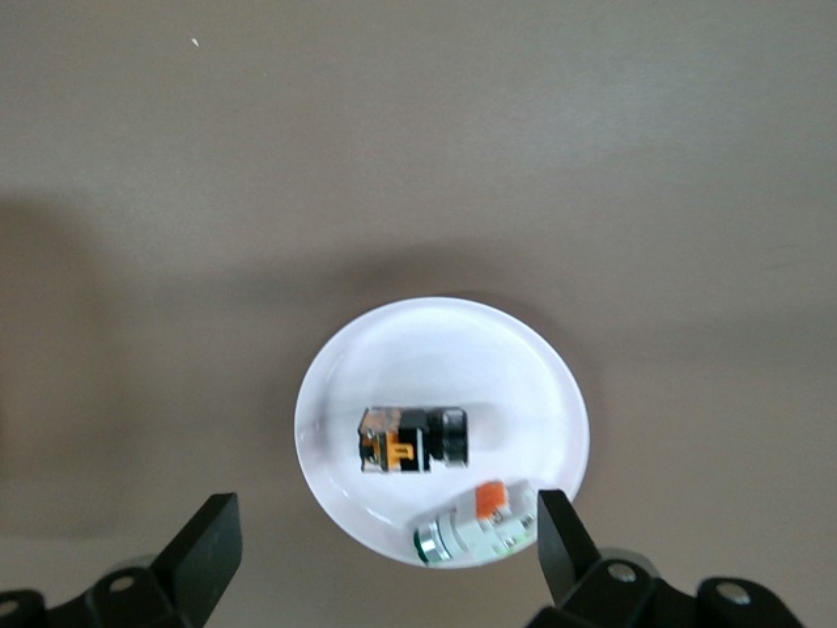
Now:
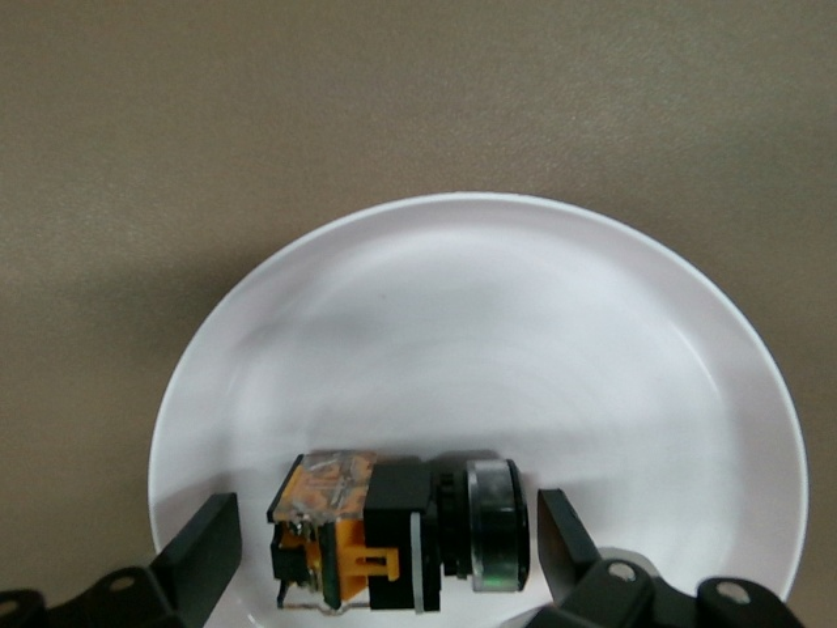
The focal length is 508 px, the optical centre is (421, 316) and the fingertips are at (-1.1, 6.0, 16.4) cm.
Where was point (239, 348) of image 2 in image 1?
[336, 357]
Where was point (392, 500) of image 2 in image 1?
[410, 425]
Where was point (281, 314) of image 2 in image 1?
[356, 342]
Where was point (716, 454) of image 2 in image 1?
[556, 414]
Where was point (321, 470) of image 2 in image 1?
[377, 414]
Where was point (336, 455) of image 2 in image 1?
[383, 409]
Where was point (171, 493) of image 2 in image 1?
[304, 424]
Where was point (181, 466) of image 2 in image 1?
[308, 411]
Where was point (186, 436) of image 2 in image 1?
[311, 397]
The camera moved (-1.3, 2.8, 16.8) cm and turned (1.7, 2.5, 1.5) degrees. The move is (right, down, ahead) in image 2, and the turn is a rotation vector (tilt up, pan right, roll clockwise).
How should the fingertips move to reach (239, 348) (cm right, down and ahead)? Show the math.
In image 1: (336, 357)
Lens distortion: small
With the camera's turn undone = (336, 357) rotated by (-1.7, -2.5, -1.5) degrees = (314, 375)
Disparity in x = 314 - 239 = 75 px
Pixels from centre = 314 - 421 = -107 px
Depth = (focal length * move right - pixels from centre * move ahead) / disparity = (508 * (-1.3) - (-107) * 16.8) / 75 = (-660.4 - (-1797.6)) / 75 = 1137.2 / 75 = 15.2 cm
Right of the camera = (x - centre x) * depth / focal length = (239 - 421) * 15.2 / 508 = -5.4 cm
Down from the camera = (y - centre y) * depth / focal length = (348 - 316) * 15.2 / 508 = 1.0 cm
From the fingertips = (right, down, depth) - fingertips = (-5.4, 1.0, 15.2) - (-1.1, 6.0, 16.4) = (-4.3, -5.0, -1.2) cm
Would closing now pinch that exact spot? no
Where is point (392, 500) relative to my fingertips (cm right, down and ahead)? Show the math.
In image 1: (410, 425)
Lens distortion: small
With the camera's turn undone = (410, 425) rotated by (-1.7, -2.5, -1.5) degrees = (391, 442)
Disparity in y = 442 - 500 = -58 px
Pixels from centre = 442 - 316 = 126 px
Depth = (focal length * move down - pixels from centre * move ahead) / disparity = (508 * 2.8 - 126 * 16.8) / (-58) = (1422.4 - 2116.8) / (-58) = -694.4 / (-58) = 12.0 cm
Right of the camera = (x - centre x) * depth / focal length = (392 - 421) * 12.0 / 508 = -0.7 cm
Down from the camera = (y - centre y) * depth / focal length = (500 - 316) * 12.0 / 508 = 4.3 cm
From the fingertips = (right, down, depth) - fingertips = (-0.7, 4.3, 12.0) - (-1.1, 6.0, 16.4) = (0.4, -1.7, -4.4) cm
Would closing now pinch that exact spot? no
